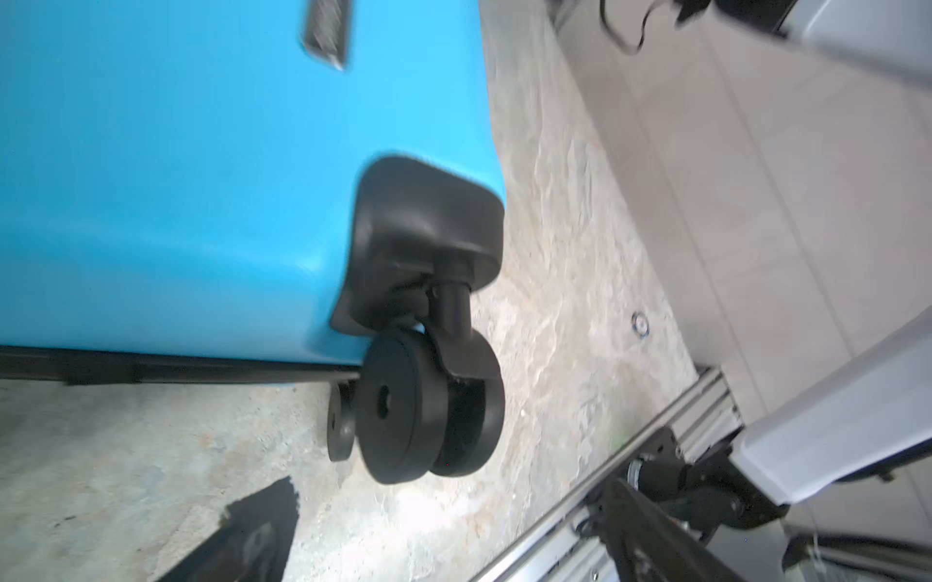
1. How much farther forward along the gripper's pointing direction is the black caster wheel at (338, 415) than the fingertips?
(A) 0.13 m
(B) 0.06 m
(A)
